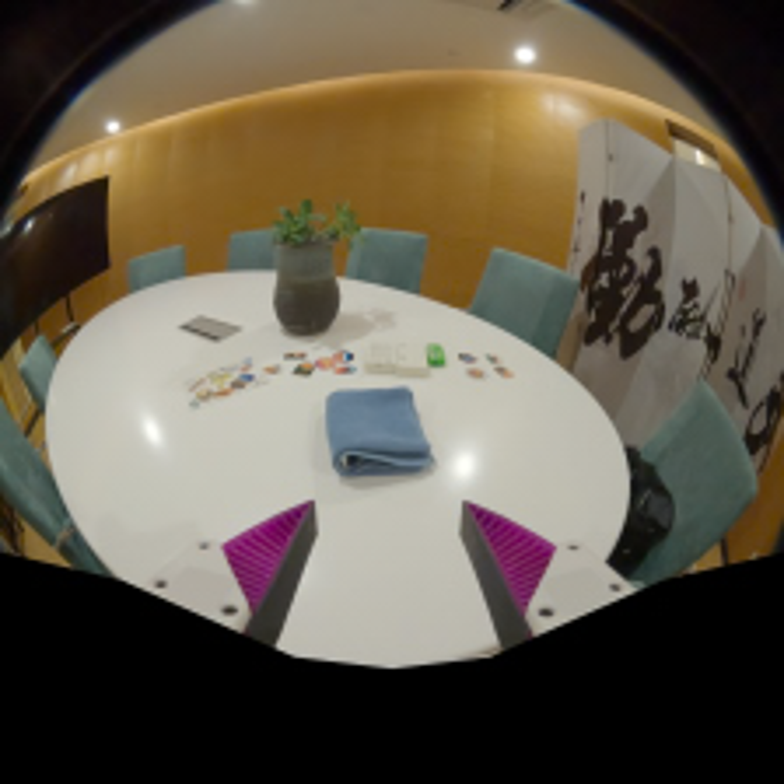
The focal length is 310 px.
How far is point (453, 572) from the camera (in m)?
0.355
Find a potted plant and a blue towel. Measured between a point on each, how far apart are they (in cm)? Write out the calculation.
Potted plant: at (306, 292), depth ≈ 79.4 cm
Blue towel: at (369, 432), depth ≈ 50.9 cm
Gap in the image plane ≈ 39.5 cm
Depth gap = 79.4 − 50.9 = 28.5 cm
Straight-line distance = √(gap in the image plane² + depth gap²) = √(39.5² + 28.5²) = 48.7 cm
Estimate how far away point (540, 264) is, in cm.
119.7
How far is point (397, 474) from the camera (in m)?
0.496
